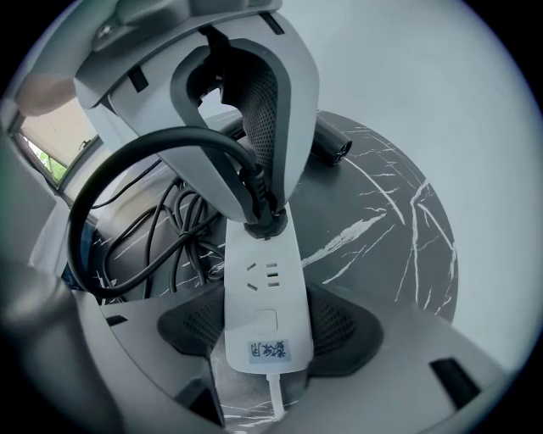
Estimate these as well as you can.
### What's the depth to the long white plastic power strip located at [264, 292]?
About 8.3 cm

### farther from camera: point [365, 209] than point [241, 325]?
Yep

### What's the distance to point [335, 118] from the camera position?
About 32.7 cm

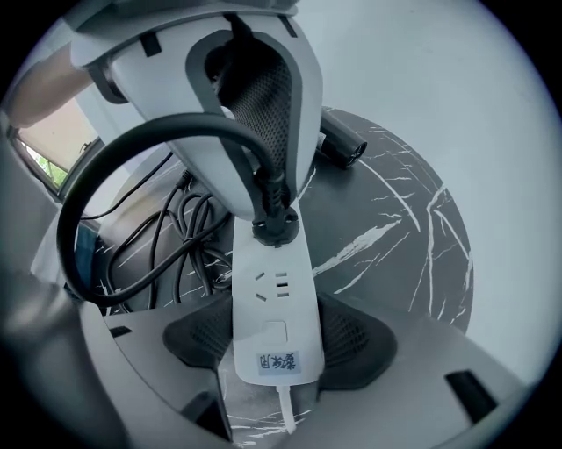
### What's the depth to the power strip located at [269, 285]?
About 8.9 cm

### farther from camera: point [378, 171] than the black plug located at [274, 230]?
Yep

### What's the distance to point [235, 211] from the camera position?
About 6.9 cm

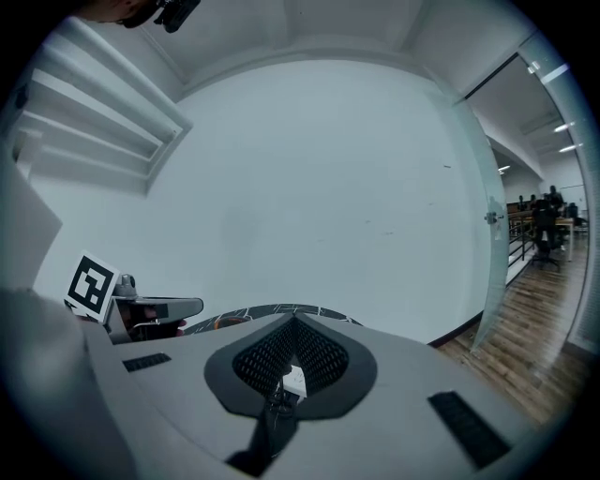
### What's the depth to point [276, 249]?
About 72.5 cm

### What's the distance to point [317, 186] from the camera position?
About 70.3 cm

